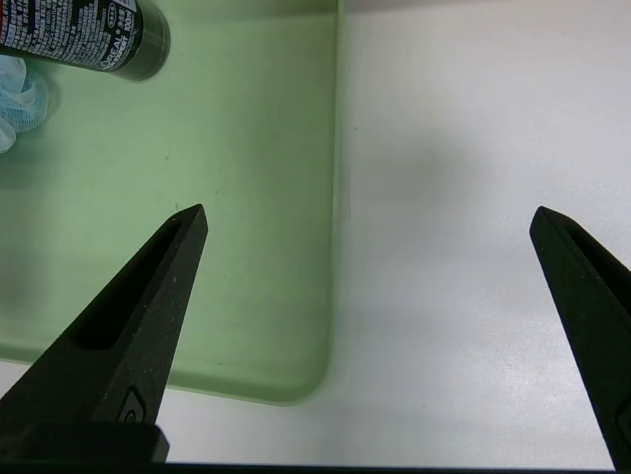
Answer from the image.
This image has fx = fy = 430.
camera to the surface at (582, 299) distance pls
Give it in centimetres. approximately 9.6 centimetres
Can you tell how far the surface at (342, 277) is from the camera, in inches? approximately 9.9 inches
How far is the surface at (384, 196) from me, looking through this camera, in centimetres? approximately 24.4 centimetres
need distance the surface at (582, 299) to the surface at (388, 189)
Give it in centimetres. approximately 15.4 centimetres
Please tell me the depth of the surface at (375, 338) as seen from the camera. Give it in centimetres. approximately 24.8 centimetres
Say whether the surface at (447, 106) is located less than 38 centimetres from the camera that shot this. yes
